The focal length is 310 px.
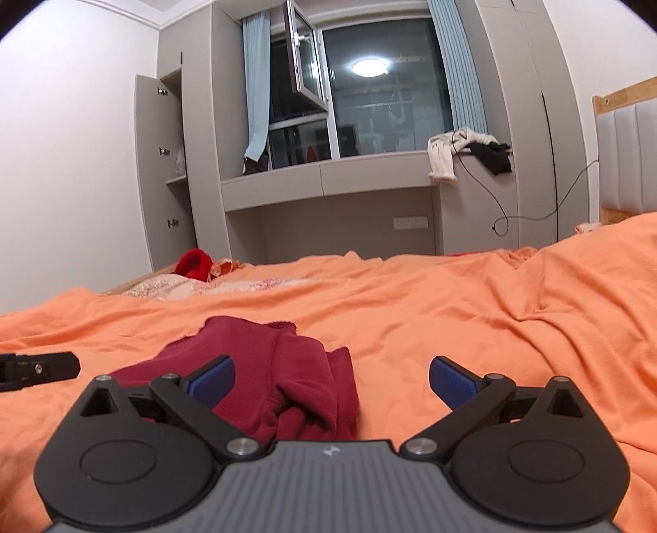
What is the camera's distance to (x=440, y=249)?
179.5 cm

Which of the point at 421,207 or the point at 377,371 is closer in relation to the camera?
the point at 377,371

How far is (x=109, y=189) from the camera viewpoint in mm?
1509

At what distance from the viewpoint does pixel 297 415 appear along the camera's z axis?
0.605 ft

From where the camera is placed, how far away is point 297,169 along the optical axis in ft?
5.670

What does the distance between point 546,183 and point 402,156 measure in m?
0.887

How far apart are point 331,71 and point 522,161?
178.6 cm

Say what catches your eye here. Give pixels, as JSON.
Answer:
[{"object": "window ledge", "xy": [328, 181]}, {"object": "pale patterned cloth", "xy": [197, 287]}]

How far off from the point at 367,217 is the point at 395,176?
627mm

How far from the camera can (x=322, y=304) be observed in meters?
0.525

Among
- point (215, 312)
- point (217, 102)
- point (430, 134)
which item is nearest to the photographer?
point (215, 312)

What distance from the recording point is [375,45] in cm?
203.1

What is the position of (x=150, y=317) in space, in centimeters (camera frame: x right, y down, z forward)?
(-36.6, 6.3, 53.0)

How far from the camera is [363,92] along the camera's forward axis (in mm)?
2211

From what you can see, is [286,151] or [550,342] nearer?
[550,342]

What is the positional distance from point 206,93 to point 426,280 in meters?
2.052

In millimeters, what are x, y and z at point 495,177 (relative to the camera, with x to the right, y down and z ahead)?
(906, -609, 1459)

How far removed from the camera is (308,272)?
3.748ft
